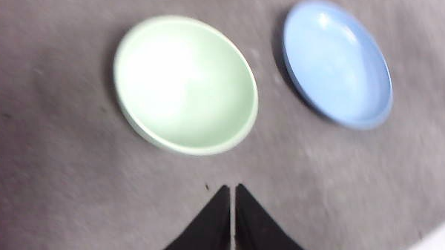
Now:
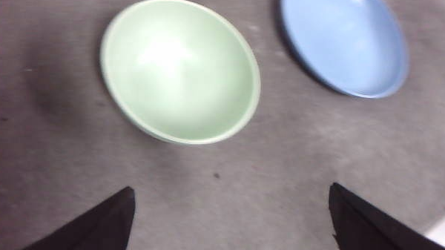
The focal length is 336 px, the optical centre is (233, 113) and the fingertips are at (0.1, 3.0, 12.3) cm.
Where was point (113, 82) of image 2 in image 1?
[122, 88]
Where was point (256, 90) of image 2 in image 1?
[255, 108]
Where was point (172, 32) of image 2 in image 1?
[181, 49]
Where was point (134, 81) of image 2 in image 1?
[141, 91]
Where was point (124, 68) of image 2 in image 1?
[134, 78]
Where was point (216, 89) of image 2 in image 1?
[217, 105]
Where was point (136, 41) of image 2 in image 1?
[147, 54]
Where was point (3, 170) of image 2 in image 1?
[0, 164]
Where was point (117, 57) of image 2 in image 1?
[128, 67]
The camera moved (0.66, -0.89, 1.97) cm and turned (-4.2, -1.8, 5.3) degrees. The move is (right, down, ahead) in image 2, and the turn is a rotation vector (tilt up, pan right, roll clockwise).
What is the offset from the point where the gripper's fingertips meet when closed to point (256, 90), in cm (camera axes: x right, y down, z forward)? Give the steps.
Same point in image 1: (255, 108)
Lens distortion: small
With the camera's turn undone = (255, 108) rotated by (4.2, 1.8, -5.3) degrees = (264, 81)
Disparity in y = 81 - 90 = -9 px, too small to triangulate
Estimated depth ~ 31.3 cm
Right of the camera = (x - centre x) * depth / focal length = (256 - 233) * 31.3 / 336 = 2.1 cm
Down from the camera = (y - centre y) * depth / focal length = (90 - 113) * 31.3 / 336 = -2.1 cm
From the fingertips = (right, down, depth) - fingertips = (2.1, -2.1, 31.3) - (0.1, 3.0, 12.3) = (2.0, -5.1, 19.0) cm
Between the fingers? no
